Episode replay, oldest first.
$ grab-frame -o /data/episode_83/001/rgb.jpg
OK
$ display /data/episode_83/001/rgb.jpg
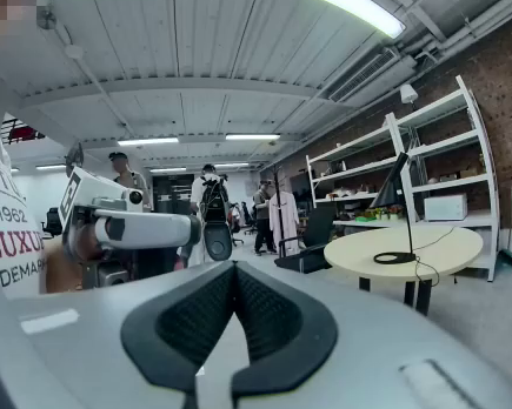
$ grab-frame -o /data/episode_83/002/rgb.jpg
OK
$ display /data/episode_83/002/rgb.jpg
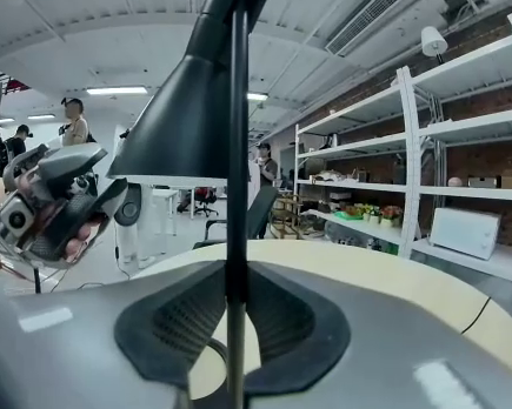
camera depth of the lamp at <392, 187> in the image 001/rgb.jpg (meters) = 0.74
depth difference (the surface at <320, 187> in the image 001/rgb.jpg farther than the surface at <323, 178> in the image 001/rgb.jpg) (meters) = 0.61
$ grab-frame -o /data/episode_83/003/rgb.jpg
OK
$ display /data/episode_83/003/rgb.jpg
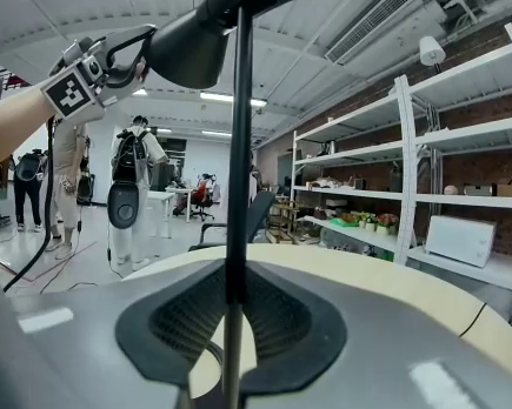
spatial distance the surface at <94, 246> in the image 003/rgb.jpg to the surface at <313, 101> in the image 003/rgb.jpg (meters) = 4.76
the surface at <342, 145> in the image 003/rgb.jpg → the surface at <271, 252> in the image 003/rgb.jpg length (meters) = 2.51
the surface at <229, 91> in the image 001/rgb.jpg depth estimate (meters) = 2.07
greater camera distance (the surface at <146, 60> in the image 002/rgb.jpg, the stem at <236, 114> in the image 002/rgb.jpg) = surface at <146, 60> in the image 002/rgb.jpg
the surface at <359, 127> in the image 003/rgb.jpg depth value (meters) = 1.99
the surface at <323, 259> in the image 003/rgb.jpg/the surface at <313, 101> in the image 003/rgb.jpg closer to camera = surface at <323, 259> in the image 003/rgb.jpg
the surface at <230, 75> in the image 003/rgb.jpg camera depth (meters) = 2.48
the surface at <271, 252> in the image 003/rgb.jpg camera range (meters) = 0.78
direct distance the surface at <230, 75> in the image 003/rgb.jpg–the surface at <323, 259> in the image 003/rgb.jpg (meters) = 3.04
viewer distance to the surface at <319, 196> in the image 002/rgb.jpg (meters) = 3.23
